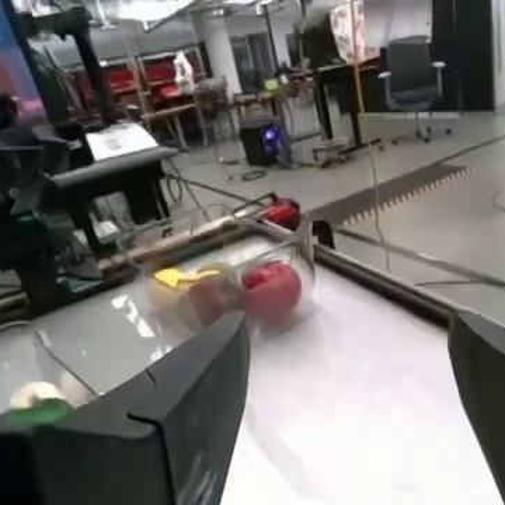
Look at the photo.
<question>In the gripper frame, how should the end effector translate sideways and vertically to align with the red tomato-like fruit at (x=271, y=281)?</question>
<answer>Go 4.7 centimetres left and 14.6 centimetres down.</answer>
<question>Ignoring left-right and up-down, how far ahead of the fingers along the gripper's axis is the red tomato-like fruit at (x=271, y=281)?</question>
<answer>36.5 centimetres.</answer>
